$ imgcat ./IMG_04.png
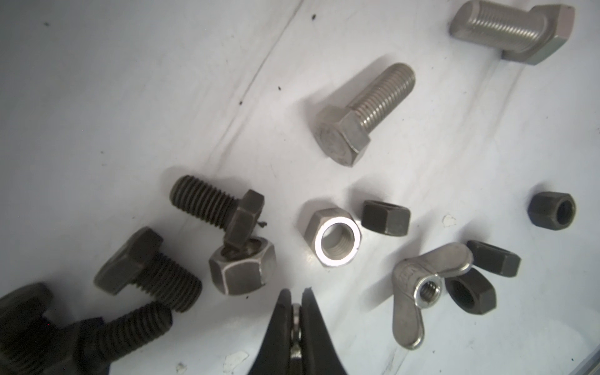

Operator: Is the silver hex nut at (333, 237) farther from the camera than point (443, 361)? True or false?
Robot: False.
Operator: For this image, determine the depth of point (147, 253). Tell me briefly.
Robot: Point (147, 253) lies at roughly 75 millimeters from the camera.
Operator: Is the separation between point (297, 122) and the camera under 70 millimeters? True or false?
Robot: False.
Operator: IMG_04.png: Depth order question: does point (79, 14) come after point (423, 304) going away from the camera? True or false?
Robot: False.
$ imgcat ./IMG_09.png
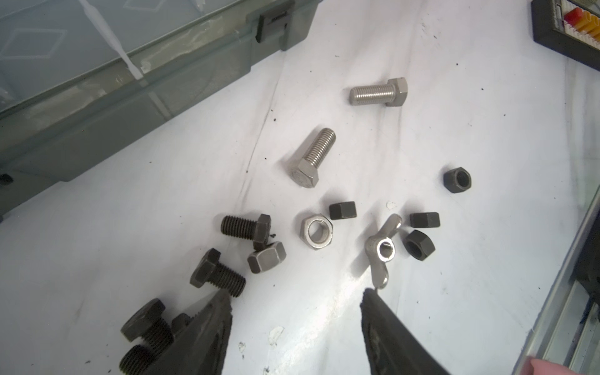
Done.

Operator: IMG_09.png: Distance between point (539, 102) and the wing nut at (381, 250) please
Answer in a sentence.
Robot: A string stretched from point (539, 102) to the wing nut at (381, 250) would measure 293 millimeters.
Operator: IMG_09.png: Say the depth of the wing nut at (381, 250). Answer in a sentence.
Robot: The wing nut at (381, 250) appears at a camera distance of 169 millimeters.
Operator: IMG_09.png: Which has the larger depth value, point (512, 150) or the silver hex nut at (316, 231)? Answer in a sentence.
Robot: Ranking point (512, 150) and the silver hex nut at (316, 231) by depth, the farther comes out as point (512, 150).
